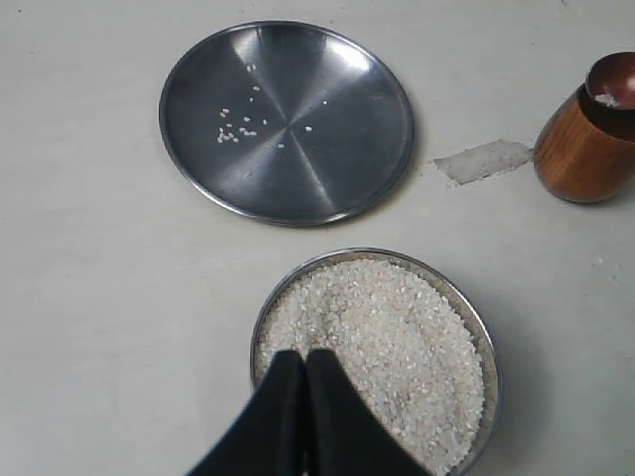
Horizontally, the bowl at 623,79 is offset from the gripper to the right.
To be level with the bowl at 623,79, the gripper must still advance 0.31m.
